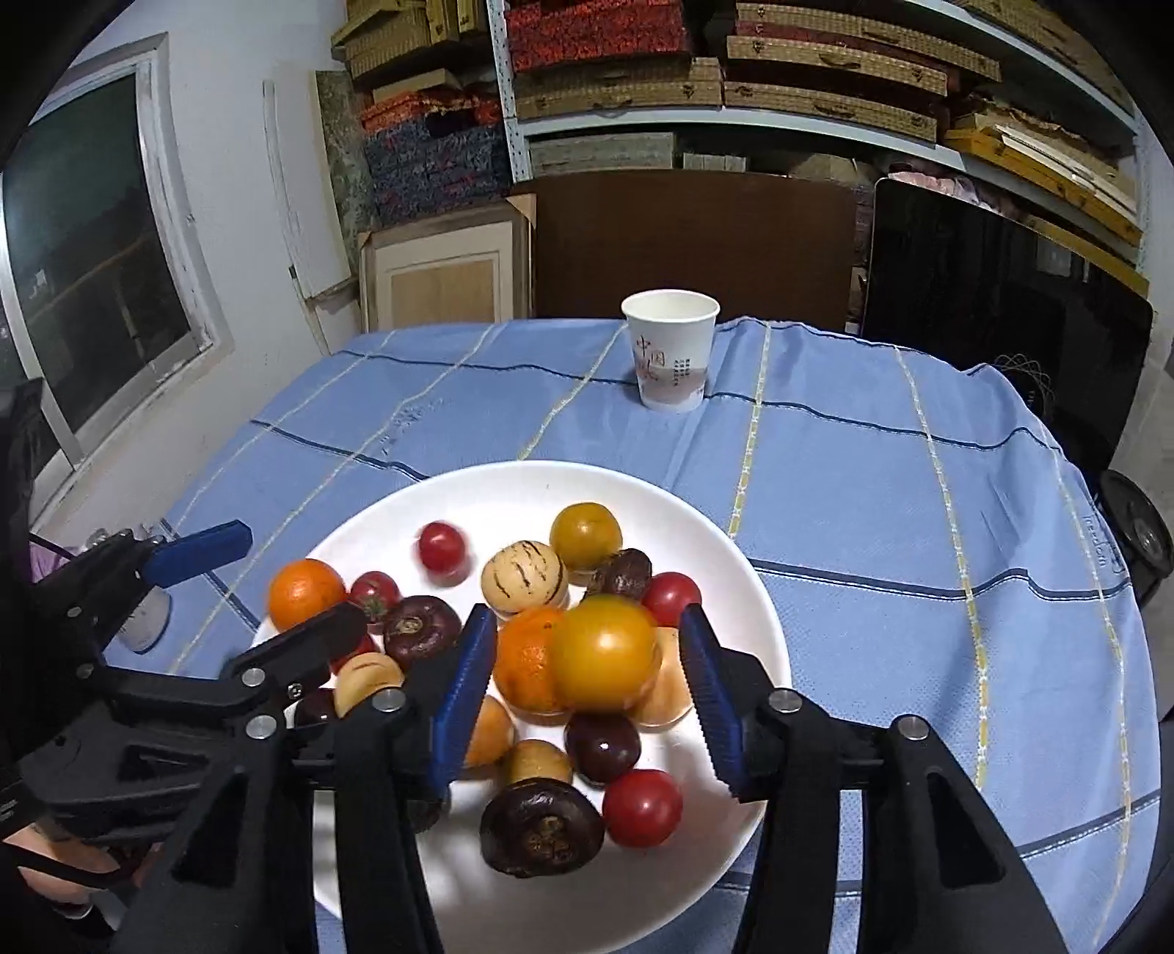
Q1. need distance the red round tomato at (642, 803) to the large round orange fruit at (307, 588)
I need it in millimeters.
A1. 174

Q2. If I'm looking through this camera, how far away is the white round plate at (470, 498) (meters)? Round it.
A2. 0.26

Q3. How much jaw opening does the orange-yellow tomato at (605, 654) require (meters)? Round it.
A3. 0.04

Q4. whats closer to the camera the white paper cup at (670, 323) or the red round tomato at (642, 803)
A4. red round tomato

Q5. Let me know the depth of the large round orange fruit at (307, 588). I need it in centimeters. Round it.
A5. 18

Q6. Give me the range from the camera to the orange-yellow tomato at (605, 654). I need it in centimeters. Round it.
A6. 14

